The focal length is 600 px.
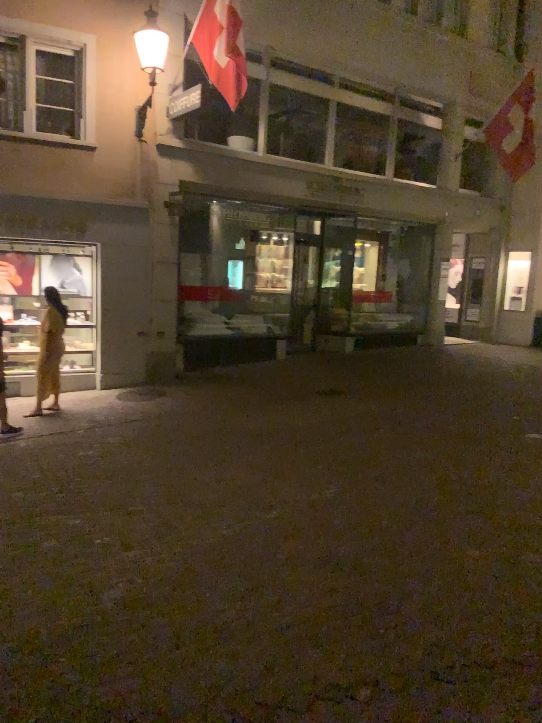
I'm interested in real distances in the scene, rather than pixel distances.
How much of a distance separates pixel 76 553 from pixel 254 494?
140 cm

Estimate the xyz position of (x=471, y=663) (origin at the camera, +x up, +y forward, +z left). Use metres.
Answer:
(-1.26, 2.45, -0.82)

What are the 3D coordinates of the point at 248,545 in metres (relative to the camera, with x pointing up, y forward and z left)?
(-1.16, 3.66, 0.13)

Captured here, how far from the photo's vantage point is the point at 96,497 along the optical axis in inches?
181

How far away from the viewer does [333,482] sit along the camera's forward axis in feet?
15.6

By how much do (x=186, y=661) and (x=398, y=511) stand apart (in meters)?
1.99

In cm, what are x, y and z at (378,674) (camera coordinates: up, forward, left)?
(-128, 241, -43)

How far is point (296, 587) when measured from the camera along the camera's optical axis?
123 inches

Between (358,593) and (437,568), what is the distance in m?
0.52

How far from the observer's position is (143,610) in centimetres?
297

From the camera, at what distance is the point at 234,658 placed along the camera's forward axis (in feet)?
8.41

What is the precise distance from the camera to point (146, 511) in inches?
169

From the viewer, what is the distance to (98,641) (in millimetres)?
2734

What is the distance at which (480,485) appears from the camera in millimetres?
4500

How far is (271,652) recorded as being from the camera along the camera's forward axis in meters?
2.59
